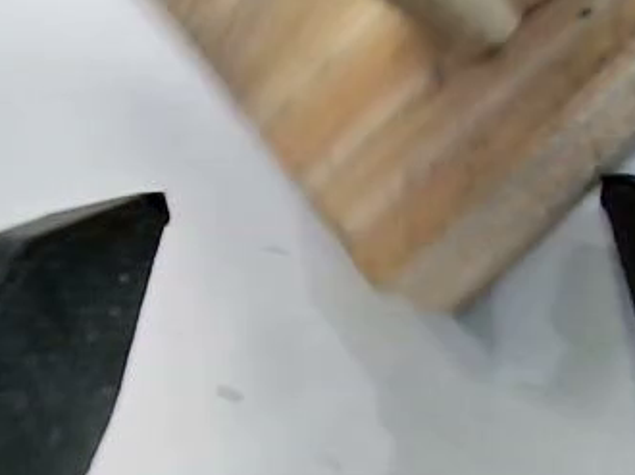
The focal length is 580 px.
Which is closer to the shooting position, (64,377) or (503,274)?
(64,377)

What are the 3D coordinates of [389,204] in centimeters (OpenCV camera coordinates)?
(1.2, -0.5, 9.3)

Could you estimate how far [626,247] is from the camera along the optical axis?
84 millimetres

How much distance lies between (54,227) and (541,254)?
0.262ft

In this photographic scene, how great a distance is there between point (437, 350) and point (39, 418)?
2.68 inches

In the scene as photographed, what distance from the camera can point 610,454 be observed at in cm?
9.4

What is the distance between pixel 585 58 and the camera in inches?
3.25

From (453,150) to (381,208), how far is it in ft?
0.048

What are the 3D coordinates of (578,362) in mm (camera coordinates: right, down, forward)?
(44, 21, 99)

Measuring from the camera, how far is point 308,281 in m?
0.125

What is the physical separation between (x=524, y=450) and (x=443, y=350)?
0.021 m

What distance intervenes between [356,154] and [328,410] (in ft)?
0.172

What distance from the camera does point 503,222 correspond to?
0.094 m

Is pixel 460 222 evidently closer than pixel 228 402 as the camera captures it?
Yes

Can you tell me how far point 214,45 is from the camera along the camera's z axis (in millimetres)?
119

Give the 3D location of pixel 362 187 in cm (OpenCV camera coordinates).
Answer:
(0.8, -0.8, 9.6)

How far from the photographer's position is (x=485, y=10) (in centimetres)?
7.9

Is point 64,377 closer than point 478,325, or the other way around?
point 64,377

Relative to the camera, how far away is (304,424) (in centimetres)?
12.0

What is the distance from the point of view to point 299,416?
121mm
